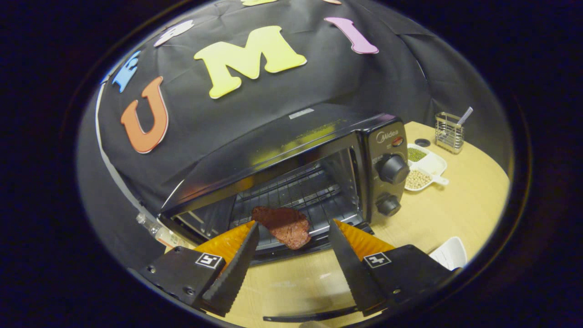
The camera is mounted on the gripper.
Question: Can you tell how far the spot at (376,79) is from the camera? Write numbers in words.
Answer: Forty-four centimetres

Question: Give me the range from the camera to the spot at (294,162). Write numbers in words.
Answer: Twelve centimetres

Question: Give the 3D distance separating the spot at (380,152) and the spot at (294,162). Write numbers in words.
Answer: Eight centimetres

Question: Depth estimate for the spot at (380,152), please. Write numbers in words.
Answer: Twelve centimetres

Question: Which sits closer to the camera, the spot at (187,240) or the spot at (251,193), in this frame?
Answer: The spot at (187,240)

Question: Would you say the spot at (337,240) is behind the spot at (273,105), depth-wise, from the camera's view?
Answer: No

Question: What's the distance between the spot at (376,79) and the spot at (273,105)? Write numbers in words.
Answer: Forty-seven centimetres

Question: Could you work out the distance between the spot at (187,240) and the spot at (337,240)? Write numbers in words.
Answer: Twenty-three centimetres

